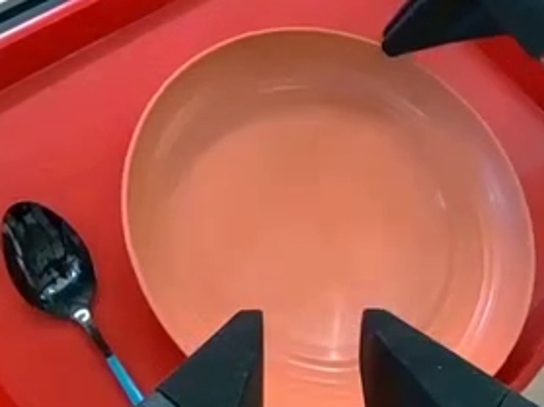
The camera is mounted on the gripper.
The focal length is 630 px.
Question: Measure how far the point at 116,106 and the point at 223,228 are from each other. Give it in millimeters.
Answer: roughly 104 millimeters

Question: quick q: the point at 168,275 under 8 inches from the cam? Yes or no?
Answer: no

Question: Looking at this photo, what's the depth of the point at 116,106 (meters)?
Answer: roughly 0.395 meters

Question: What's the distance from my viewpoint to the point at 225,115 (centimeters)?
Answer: roughly 39.4 centimeters

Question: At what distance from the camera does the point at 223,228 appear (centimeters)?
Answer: roughly 37.3 centimeters

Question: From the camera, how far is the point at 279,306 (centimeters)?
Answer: roughly 36.3 centimeters

